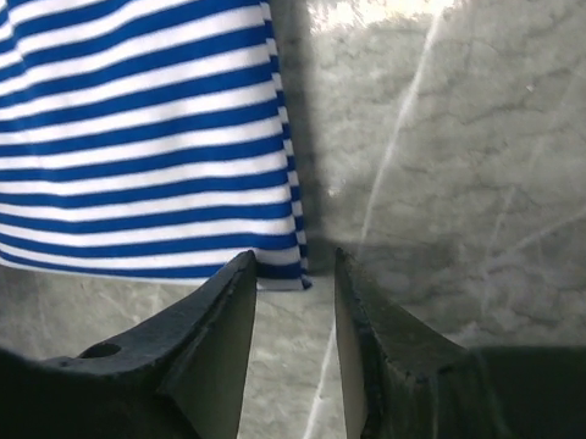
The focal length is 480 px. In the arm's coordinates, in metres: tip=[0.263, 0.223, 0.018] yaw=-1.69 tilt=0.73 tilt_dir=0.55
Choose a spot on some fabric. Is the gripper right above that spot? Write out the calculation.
Fabric: at (99, 117)
Where the gripper would land: (294, 265)
Offset right in the picture ≈ -0.067 m
Offset up in the picture ≈ 0.043 m
Picture right, in the arm's axes = (cos(yaw), sin(yaw)) = (cos(-1.69), sin(-1.69)) = (-0.119, -0.993)
Picture up, in the arm's axes = (-sin(yaw), cos(yaw)) = (0.993, -0.119)
Move = offset right * picture right + offset up * picture up = -0.067 * (-0.119, -0.993) + 0.043 * (0.993, -0.119) = (0.051, 0.061) m
Goal = tip + move = (0.263, 0.223) + (0.051, 0.061) = (0.314, 0.284) m
Length of the move = sqrt(0.051^2 + 0.061^2) = 0.080 m
Lined up (within 0.02 m)? 0.080 >= 0.02, so no
